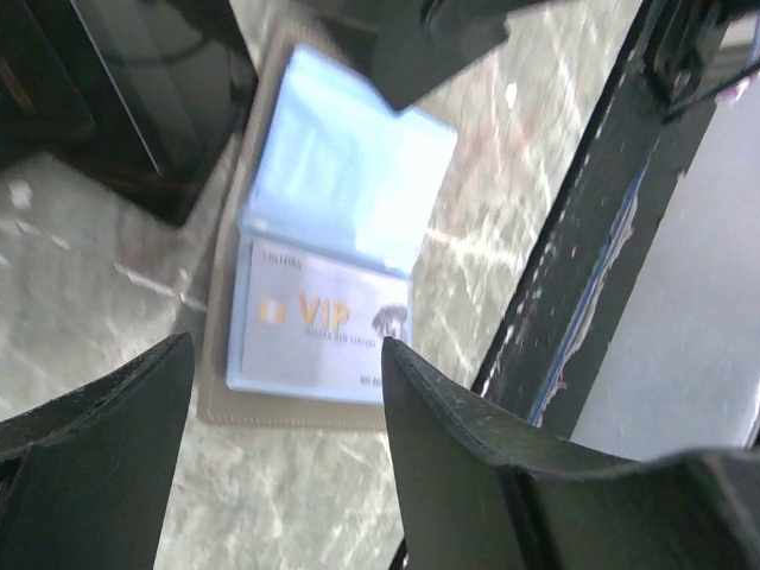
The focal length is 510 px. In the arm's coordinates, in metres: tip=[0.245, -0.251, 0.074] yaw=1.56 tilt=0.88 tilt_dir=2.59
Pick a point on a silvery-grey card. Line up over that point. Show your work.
Silvery-grey card: at (324, 308)
Going straight down, the gripper lands at: (207, 308)
Error right in the picture ≈ 0.045 m
Error up in the picture ≈ -0.002 m
Picture right, in the arm's axes = (cos(yaw), sin(yaw)) = (cos(1.56), sin(1.56)) = (0.011, 1.000)
Picture up, in the arm's axes = (-sin(yaw), cos(yaw)) = (-1.000, 0.011)
Move = error right × picture right + error up × picture up = 0.045 × (0.011, 1.000) + (-0.002) × (-1.000, 0.011) = (0.002, 0.045) m
Goal = tip + move = (0.245, -0.251) + (0.002, 0.045) = (0.247, -0.206) m
Distance to move = √(0.002² + 0.045²) = 0.045 m
Lined up to begin with (within 0.02 m)? 0.045 ≥ 0.02, so no
